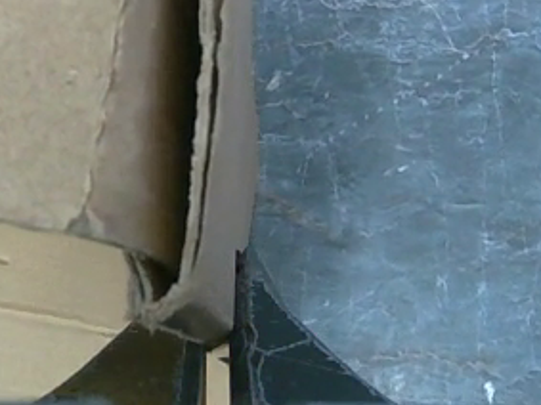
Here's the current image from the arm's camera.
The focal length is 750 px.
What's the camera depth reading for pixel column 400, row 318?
23.8 centimeters.
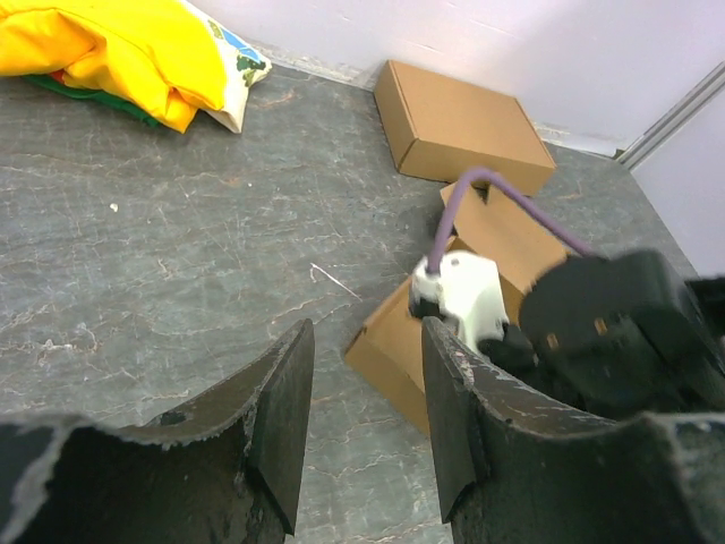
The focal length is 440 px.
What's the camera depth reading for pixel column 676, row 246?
85.0 centimeters.
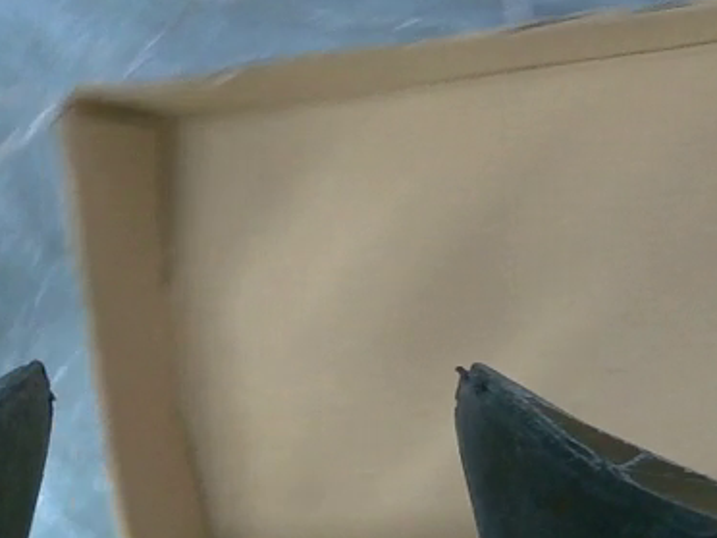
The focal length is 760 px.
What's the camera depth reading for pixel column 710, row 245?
25.7 centimeters.
